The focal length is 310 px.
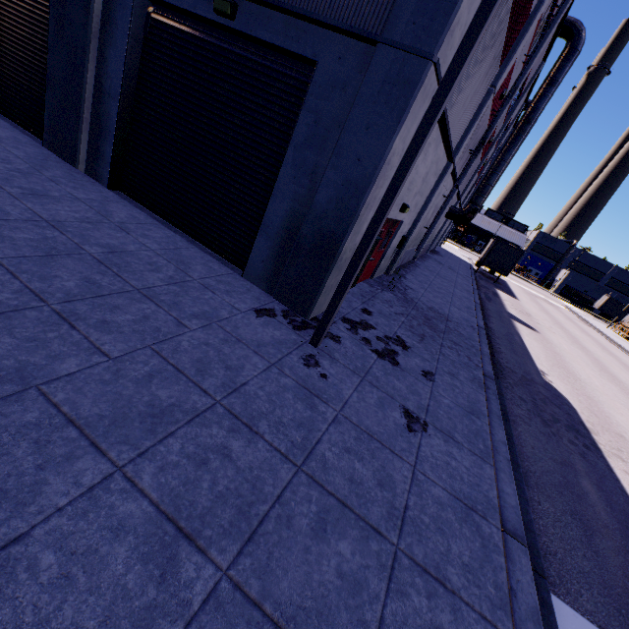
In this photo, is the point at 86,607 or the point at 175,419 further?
the point at 175,419

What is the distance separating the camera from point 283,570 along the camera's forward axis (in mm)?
2629

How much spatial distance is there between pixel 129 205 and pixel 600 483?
12627 mm

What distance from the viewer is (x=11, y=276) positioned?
4.21m

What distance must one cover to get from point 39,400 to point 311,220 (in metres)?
4.91

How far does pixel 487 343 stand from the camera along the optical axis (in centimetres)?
1198

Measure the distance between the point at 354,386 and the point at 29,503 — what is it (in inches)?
163

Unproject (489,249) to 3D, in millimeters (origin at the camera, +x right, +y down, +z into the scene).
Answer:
(17632, -6569, 31609)

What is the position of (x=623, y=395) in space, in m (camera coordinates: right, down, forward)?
(14.10, 3.70, 14.34)

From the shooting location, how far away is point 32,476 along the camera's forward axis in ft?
8.09

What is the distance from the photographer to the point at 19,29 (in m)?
9.30

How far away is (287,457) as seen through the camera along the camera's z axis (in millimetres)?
3598

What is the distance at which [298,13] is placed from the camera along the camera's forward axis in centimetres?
542

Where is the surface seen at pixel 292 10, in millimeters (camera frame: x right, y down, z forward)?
(-382, -5255, 5434)

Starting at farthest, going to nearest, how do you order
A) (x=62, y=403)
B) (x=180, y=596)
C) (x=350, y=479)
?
(x=350, y=479)
(x=62, y=403)
(x=180, y=596)

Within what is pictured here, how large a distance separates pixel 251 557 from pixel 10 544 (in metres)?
1.66

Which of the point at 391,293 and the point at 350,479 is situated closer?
the point at 350,479

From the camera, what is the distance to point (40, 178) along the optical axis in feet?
23.9

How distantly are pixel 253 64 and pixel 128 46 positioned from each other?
3382 millimetres

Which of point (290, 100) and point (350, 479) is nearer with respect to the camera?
point (350, 479)

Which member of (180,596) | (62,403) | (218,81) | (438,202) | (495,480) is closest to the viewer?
(180,596)

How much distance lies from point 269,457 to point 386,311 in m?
6.87

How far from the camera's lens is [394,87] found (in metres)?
5.09
